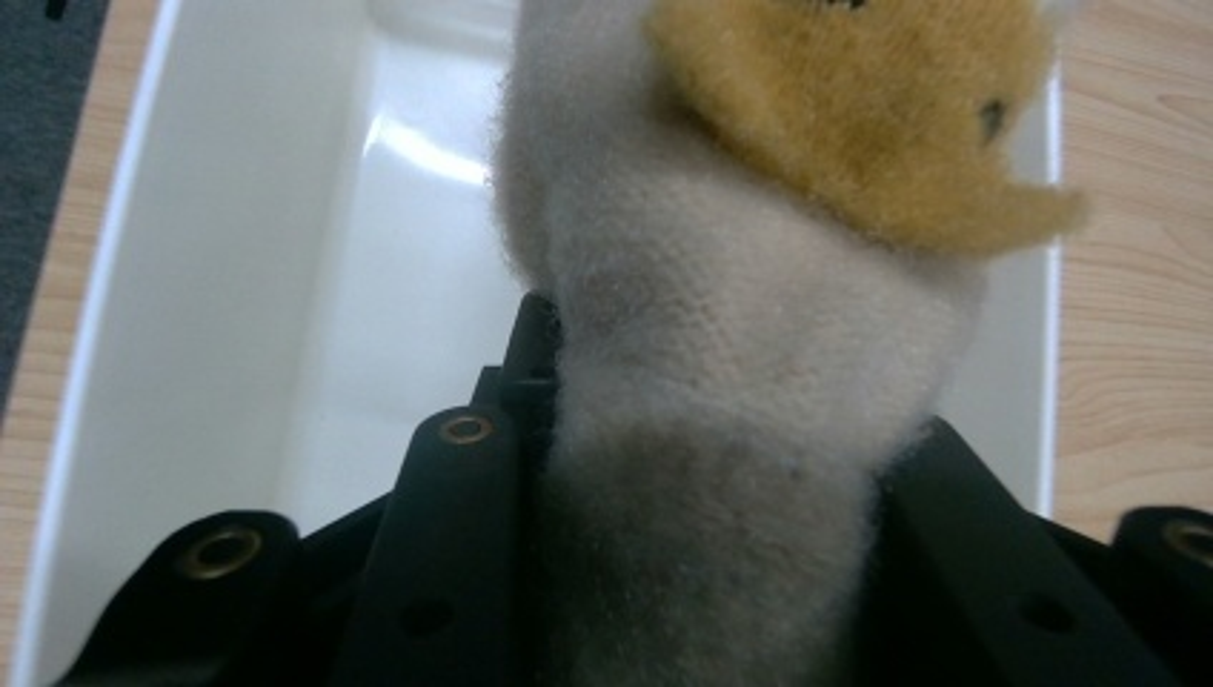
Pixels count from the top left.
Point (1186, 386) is 0 millimeters above the work surface.
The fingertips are 96 millimeters off the work surface.
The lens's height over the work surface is 202 millimeters.
